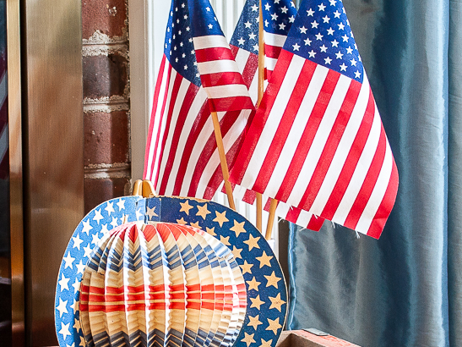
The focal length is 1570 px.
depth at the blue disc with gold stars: 1.95 meters
